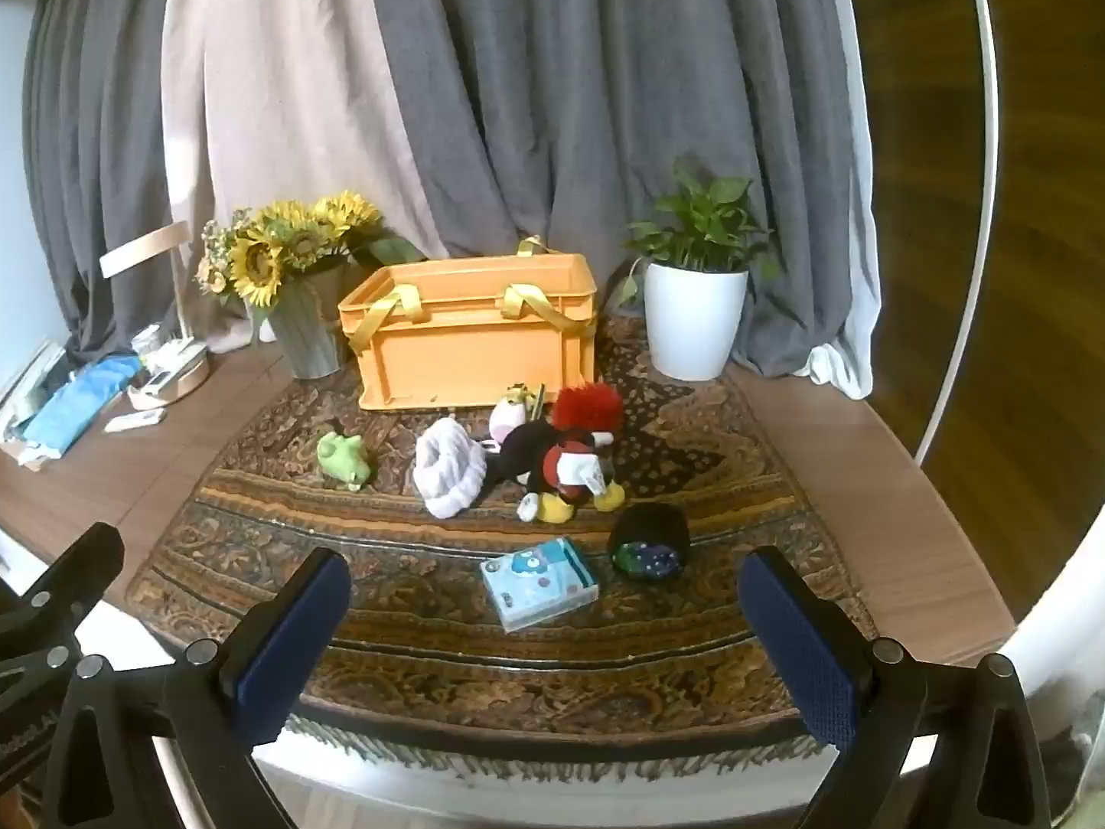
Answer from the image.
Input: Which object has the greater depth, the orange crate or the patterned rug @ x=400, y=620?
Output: the orange crate
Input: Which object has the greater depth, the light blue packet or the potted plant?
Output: the potted plant
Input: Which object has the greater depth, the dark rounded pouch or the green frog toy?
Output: the green frog toy
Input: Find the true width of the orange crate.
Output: 28.3 centimeters
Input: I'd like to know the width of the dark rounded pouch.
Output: 5.9 centimeters
